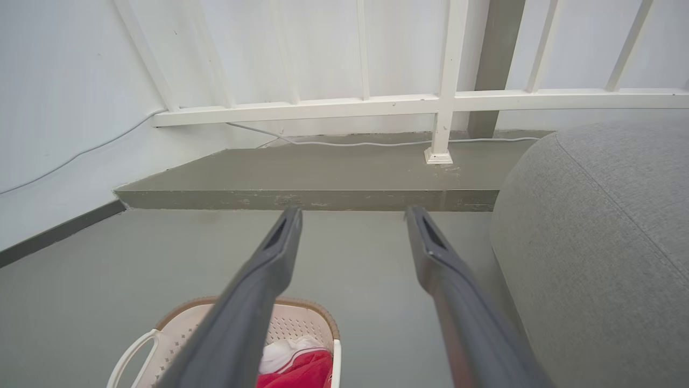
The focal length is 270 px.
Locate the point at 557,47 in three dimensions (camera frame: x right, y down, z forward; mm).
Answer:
(593, -400, 705)

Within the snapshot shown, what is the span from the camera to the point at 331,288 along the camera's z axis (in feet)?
1.795

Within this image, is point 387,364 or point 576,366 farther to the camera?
point 387,364

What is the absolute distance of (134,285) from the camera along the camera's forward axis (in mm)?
608

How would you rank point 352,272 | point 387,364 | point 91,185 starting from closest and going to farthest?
point 387,364 → point 352,272 → point 91,185

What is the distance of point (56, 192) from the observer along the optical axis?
0.721 m

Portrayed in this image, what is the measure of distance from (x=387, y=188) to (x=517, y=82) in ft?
1.735

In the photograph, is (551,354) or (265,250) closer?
(265,250)

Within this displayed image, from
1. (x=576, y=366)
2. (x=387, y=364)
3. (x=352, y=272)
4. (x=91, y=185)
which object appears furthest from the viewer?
(x=91, y=185)

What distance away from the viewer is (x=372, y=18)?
76.6 cm

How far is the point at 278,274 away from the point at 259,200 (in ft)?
2.322

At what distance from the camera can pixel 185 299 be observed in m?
0.562

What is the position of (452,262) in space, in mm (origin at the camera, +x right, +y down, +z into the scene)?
(32, 21, 77)

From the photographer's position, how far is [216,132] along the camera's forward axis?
36.10 inches

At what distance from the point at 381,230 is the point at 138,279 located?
60.2 cm

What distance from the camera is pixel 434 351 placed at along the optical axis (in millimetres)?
434

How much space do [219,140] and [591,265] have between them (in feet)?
3.294

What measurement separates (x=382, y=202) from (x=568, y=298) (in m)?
0.457

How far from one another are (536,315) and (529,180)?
0.574ft

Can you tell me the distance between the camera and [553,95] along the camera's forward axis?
59.5 cm

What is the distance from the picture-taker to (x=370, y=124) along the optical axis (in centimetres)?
94.4

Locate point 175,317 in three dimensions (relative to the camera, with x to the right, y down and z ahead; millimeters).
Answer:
(-260, 195, 400)

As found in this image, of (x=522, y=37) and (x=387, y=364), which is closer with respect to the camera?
(x=387, y=364)
